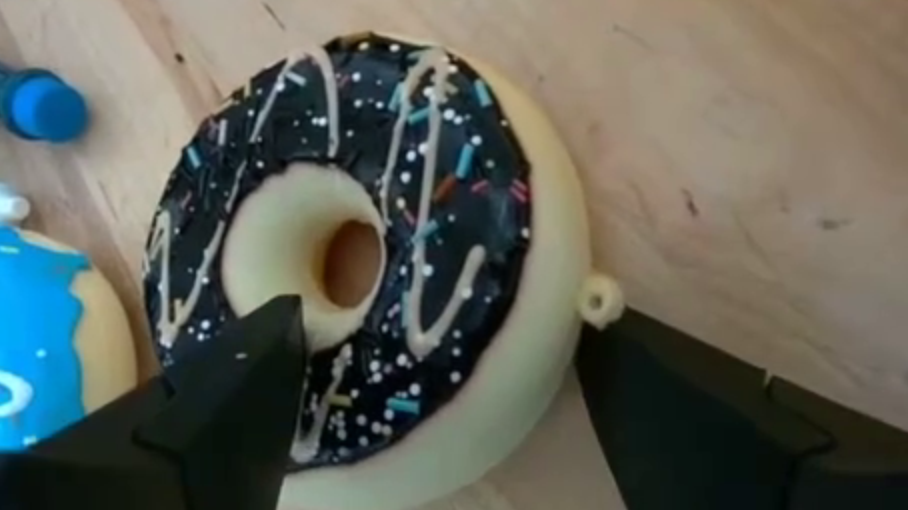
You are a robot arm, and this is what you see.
Q1. What's the left-right separation from the fingertips to the chocolate donut at (357, 263)?
A1. Left 14 millimeters

Q2. Depth estimate for the chocolate donut at (357, 263), please.
A2. About 119 millimeters

Q3. How far is the chocolate donut at (357, 263) displaced vertically from the end effector's aim, in the end effector frame?
A3. Up 5 millimeters

